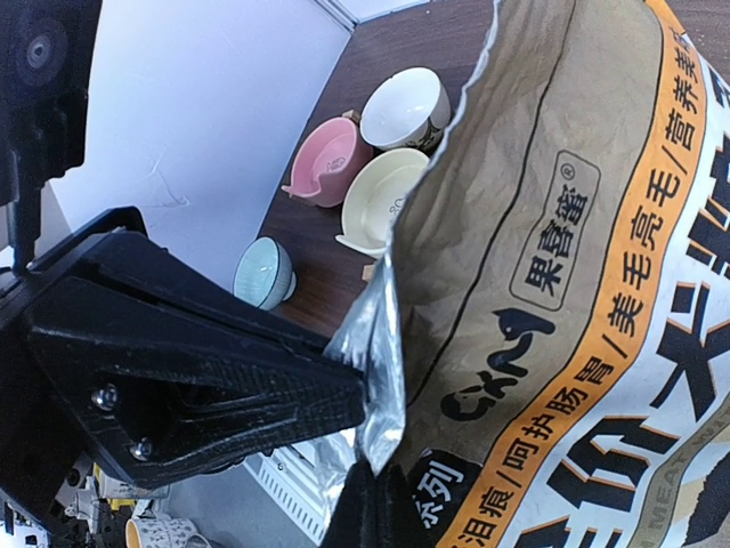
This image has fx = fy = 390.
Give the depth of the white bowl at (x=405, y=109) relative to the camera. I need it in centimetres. ~46.6 centimetres.
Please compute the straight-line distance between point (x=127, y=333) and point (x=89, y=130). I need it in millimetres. ~618 millimetres.
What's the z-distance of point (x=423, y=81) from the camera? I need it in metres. ~0.426 metres.
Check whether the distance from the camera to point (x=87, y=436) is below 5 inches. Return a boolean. True
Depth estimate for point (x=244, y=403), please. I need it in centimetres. ~8.7 centimetres.
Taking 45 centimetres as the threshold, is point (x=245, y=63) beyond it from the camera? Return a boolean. True
